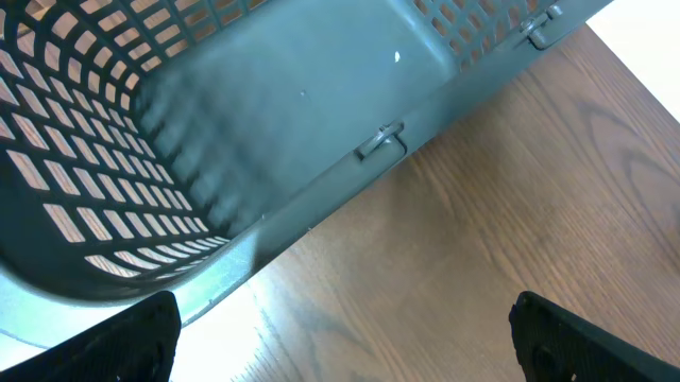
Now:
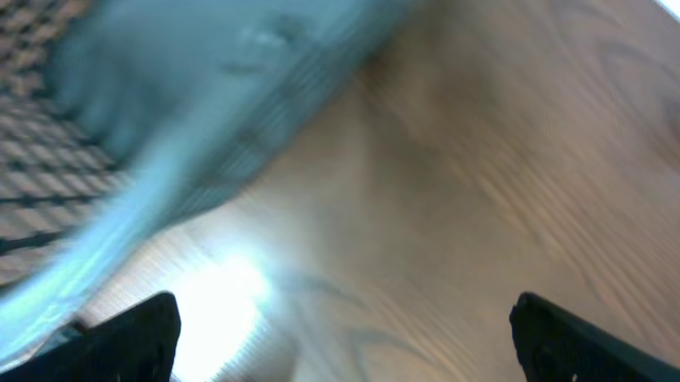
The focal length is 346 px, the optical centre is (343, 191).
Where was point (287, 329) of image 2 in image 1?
[298, 363]
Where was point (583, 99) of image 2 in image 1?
[602, 197]
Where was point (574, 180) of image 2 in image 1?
[586, 271]
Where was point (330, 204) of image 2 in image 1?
[359, 252]
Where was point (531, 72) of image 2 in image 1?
[557, 165]
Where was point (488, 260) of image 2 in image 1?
[496, 332]
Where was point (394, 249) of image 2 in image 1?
[410, 305]
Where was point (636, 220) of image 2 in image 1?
[643, 320]
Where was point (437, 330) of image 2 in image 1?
out of view
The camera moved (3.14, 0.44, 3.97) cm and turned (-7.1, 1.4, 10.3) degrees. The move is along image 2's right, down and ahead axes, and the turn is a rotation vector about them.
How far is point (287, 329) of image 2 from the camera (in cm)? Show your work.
Same point in image 1: (298, 363)
Lens distortion: small
Corrected for the turn = (298, 363) rotated by (7.1, -1.4, -10.3) degrees = (318, 319)
Disparity in x = 318 − 287 = 31 px
Pixels from centre = 318 − 343 = -25 px
Depth = (focal length × move right − pixels from centre × move ahead) ÷ disparity = (346 × 3.14 − (-25) × 3.97) ÷ 31 = (1086.44 − (-99.25)) ÷ 31 = 1185.69 ÷ 31 = 38.2 cm
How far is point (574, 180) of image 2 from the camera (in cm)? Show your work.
Same point in image 1: (586, 271)
Lens distortion: small
Corrected for the turn = (586, 271) rotated by (7.1, -1.4, -10.3) degrees = (577, 184)
Disparity in y = 184 − 180 = 4 px, too small to triangulate
Depth ≈ 41.8 cm
